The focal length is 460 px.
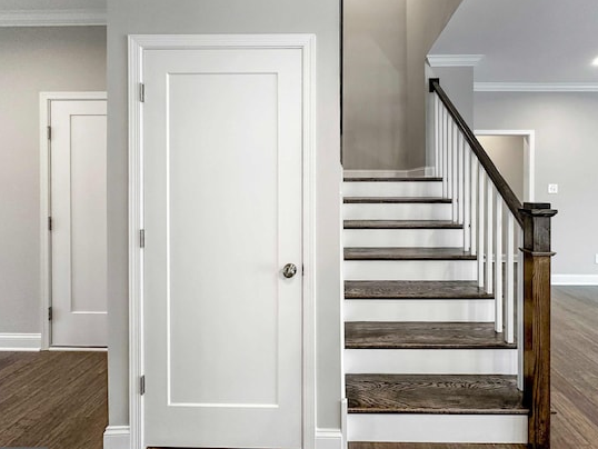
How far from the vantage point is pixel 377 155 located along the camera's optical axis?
5345 mm

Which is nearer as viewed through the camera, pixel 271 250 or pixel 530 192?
pixel 271 250

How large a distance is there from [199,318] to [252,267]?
0.37 m

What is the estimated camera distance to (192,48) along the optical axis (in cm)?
220

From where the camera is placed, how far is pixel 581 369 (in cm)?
314

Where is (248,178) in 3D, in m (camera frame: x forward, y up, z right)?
(2.23, 0.23, -0.25)

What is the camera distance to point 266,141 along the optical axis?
2.22 metres

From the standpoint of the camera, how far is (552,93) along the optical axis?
5.63m

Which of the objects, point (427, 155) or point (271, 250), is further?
point (427, 155)

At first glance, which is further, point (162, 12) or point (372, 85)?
point (372, 85)

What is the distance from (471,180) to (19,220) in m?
3.59

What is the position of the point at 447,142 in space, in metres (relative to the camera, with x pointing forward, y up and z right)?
(3.94, 0.72, 1.30)

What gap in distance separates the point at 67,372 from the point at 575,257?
18.8 feet

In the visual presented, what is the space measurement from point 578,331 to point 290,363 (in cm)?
302

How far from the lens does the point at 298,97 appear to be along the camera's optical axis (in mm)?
2183

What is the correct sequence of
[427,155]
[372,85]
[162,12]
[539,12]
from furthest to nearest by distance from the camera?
[372,85] > [427,155] > [539,12] > [162,12]

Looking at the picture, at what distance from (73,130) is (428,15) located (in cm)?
327

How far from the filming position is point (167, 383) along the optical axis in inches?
91.0

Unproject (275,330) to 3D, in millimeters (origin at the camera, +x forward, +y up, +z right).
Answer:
(2262, -518, -115)

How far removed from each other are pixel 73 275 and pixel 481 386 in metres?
3.16

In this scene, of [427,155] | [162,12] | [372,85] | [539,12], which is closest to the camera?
[162,12]

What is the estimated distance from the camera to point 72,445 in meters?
2.40

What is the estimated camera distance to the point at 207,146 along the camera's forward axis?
7.34 feet
